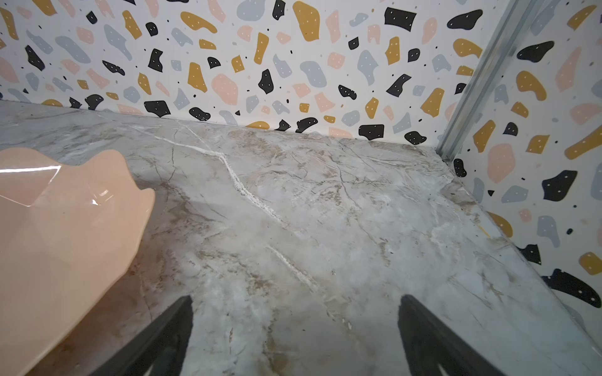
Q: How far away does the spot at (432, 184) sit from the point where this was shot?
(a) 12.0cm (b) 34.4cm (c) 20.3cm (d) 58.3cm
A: b
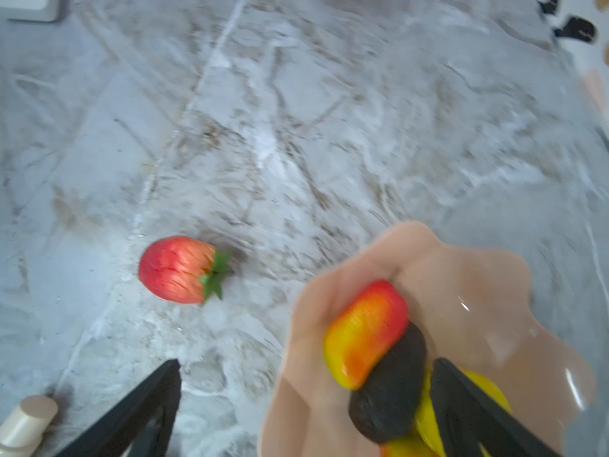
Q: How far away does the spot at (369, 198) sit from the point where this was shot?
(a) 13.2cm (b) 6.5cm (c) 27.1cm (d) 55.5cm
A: c
